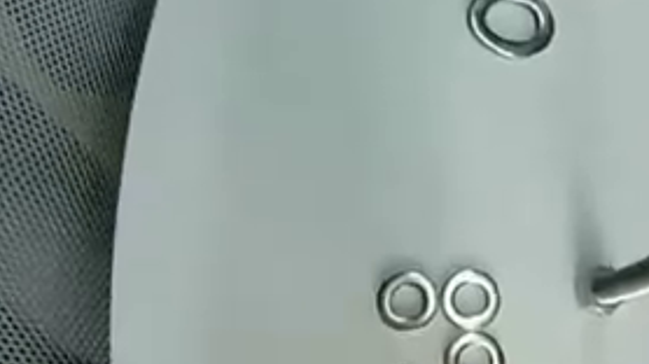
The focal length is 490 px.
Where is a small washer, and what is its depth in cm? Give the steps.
Pixel: (470, 278)
Endpoints: (470, 269), (470, 330)
Apparent size = 330 - 269 = 61 px
True size: about 2.0 cm
Depth = focal length * true size / apparent size = 490 * 2.0 / 61 = 16.1 cm
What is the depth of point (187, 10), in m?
0.198
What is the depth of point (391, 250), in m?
0.161
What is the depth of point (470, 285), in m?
0.155
